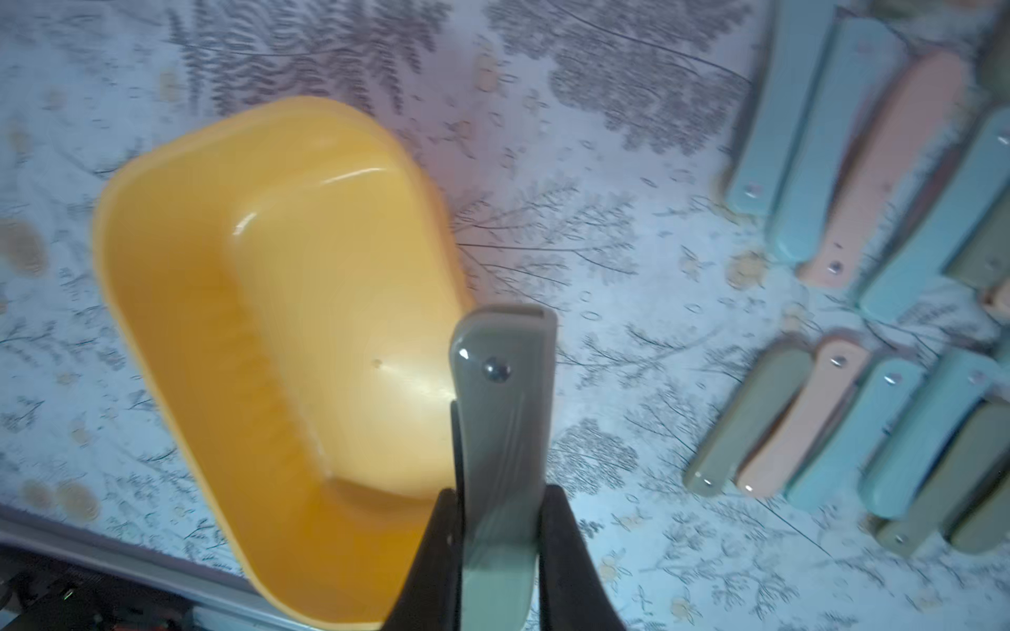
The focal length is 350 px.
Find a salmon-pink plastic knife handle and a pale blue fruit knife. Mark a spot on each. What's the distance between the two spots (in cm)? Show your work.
Salmon-pink plastic knife handle: pixel (843, 358), depth ≈ 18.6 cm
Pale blue fruit knife: pixel (801, 58), depth ≈ 16.1 cm
Difference across the image ≈ 13.8 cm
Depth difference = 18.6 - 16.1 = 2.5 cm
Straight-line distance = √(difference across the image² + depth difference²) = √(13.8² + 2.5²) = 14.0 cm
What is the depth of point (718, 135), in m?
0.174
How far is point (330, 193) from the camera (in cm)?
20.2
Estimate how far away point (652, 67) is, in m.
0.171
